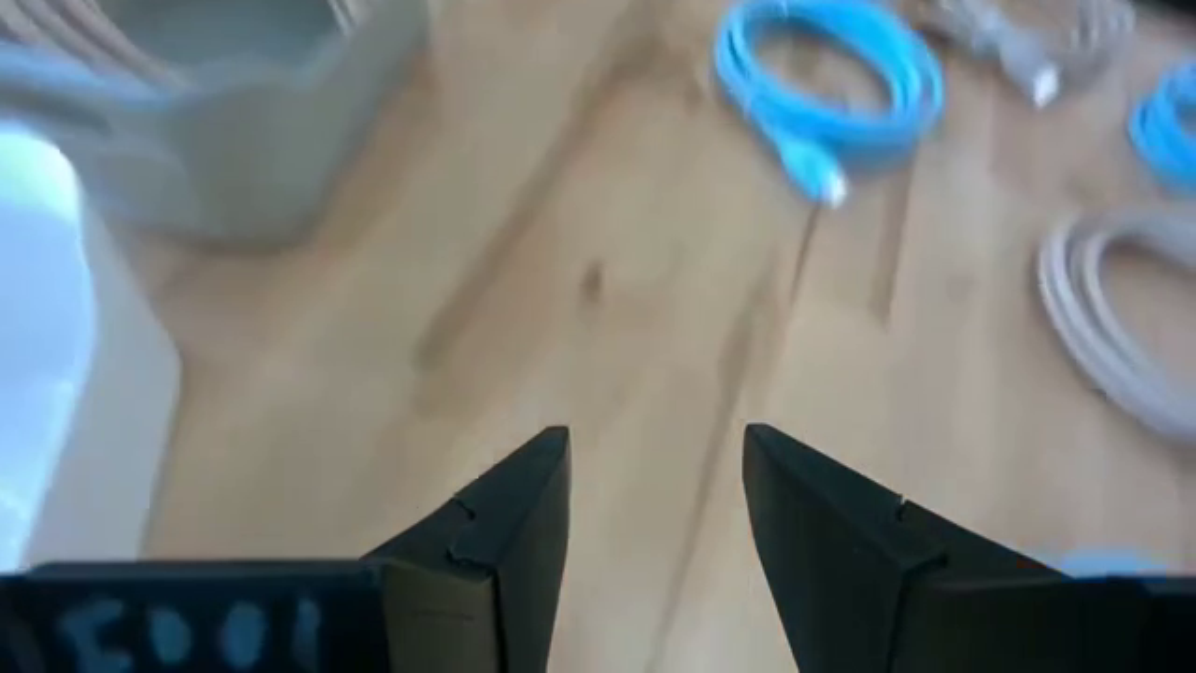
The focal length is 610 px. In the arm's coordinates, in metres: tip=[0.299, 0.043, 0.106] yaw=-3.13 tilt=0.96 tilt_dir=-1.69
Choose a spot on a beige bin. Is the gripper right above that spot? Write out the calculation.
Beige bin: pixel (210, 157)
Spot straight below the gripper: (574, 589)
Error right in the picture ~ -0.129 m
Error up in the picture ~ 0.109 m
Picture right, in the arm's axes = (cos(yaw), sin(yaw)) = (cos(-3.13), sin(-3.13)) = (-1.000, -0.012)
Picture up, in the arm's axes = (-sin(yaw), cos(yaw)) = (0.012, -1.000)
Move = error right * picture right + error up * picture up = -0.129 * (-1.000, -0.012) + 0.109 * (0.012, -1.000) = (0.130, -0.107) m
New position = tip + move = (0.299, 0.043) + (0.130, -0.107) = (0.429, -0.064) m
Length of the move = sqrt(0.130**2 + (-0.107)**2) = 0.168 m
Lined up (within 0.02 m)? 0.168 >= 0.02, so no
